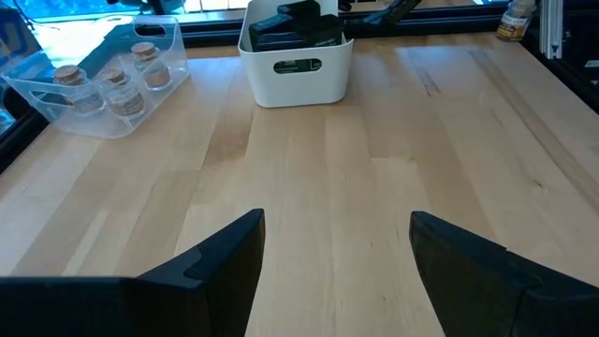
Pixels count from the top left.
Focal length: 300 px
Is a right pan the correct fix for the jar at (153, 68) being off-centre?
No.
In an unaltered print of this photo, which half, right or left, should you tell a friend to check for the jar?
Left.
